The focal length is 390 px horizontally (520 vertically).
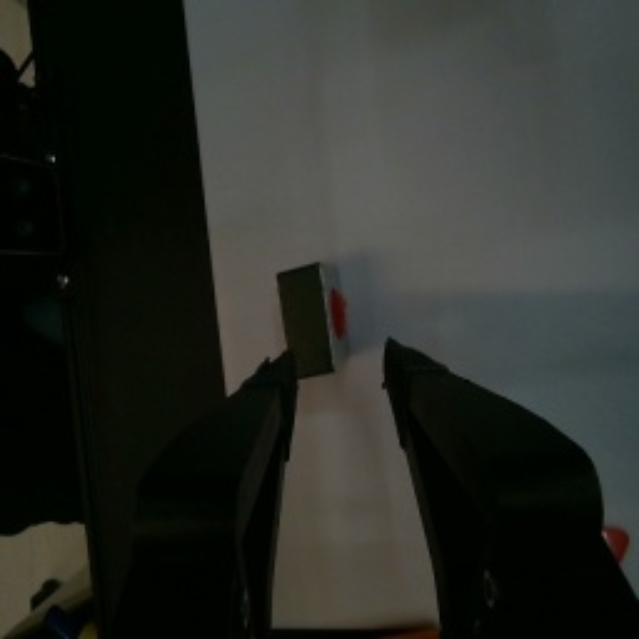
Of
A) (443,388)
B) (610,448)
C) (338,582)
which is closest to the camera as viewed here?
(443,388)

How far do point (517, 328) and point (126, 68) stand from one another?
0.25 metres

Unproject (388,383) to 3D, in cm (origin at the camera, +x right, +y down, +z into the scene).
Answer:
(2.5, 1.8, 14.6)

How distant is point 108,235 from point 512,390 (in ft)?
0.79

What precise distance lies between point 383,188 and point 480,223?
4.9 centimetres

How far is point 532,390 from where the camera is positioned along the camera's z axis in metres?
0.18

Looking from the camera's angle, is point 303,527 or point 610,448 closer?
point 610,448

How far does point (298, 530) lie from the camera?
21.4cm

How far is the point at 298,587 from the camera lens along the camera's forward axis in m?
0.21

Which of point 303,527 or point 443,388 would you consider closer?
point 443,388

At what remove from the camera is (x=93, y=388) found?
0.813 feet

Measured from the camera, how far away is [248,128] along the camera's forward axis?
8.41 inches

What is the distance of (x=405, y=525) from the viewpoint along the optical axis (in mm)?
199

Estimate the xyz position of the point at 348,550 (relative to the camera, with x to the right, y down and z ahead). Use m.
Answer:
(0.014, 0.092, 0.207)

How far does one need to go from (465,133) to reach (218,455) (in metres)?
0.16

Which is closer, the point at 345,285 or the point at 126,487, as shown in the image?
the point at 345,285

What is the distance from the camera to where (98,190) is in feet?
0.79

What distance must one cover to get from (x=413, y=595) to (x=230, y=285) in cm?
15.6

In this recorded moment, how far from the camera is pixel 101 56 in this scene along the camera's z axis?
239 millimetres

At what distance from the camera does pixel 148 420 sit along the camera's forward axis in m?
0.24

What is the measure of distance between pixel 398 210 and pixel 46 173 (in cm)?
22.1

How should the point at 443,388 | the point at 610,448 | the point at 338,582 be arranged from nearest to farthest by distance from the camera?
1. the point at 443,388
2. the point at 610,448
3. the point at 338,582

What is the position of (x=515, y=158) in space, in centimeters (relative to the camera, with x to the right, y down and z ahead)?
(9.0, -5.7, 18.1)
